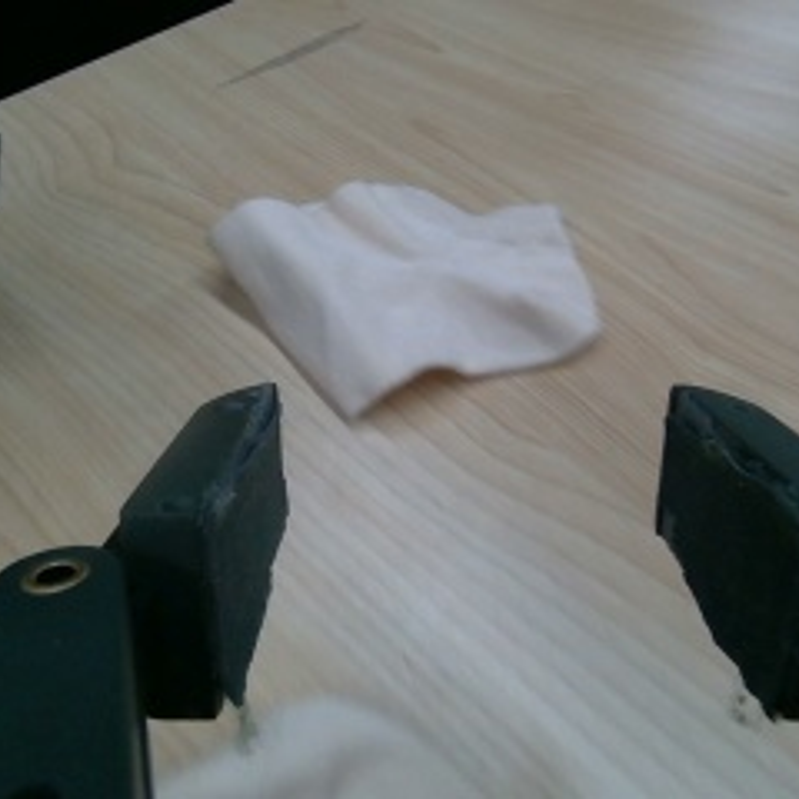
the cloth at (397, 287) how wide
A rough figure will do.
roughly 107 mm
